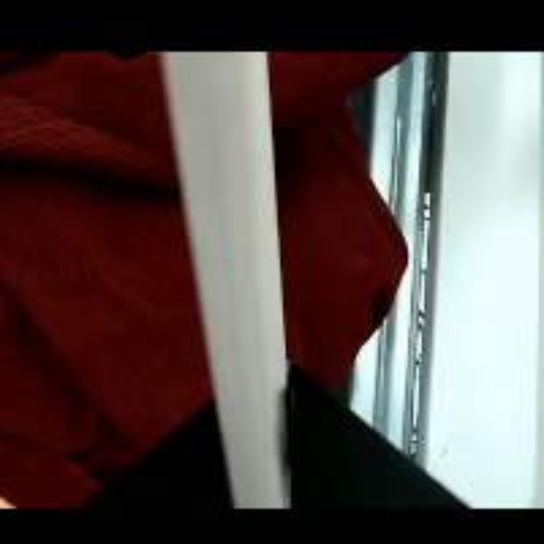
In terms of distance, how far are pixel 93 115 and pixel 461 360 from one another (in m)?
0.220

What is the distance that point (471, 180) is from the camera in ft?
1.217

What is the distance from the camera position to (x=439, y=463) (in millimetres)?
332

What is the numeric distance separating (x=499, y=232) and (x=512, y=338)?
0.059 m

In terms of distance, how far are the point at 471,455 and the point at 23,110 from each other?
0.895ft

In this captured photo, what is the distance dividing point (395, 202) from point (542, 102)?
11.4cm

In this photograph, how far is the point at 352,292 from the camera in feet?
0.979

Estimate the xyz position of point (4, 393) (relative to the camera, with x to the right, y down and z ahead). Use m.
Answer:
(-0.116, 0.053, 0.280)

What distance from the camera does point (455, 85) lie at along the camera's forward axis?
0.382m

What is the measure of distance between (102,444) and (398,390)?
15.1 centimetres

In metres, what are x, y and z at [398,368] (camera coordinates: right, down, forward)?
(0.066, 0.050, 0.340)

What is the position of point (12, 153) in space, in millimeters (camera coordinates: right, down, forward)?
(-112, -51, 281)

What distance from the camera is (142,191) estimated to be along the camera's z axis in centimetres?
29.7

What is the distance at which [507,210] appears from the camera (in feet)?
1.216

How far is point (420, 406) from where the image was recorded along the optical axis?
1.106ft

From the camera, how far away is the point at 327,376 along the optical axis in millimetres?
301

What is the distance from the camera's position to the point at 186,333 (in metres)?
0.282

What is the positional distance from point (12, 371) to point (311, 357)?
0.132 m
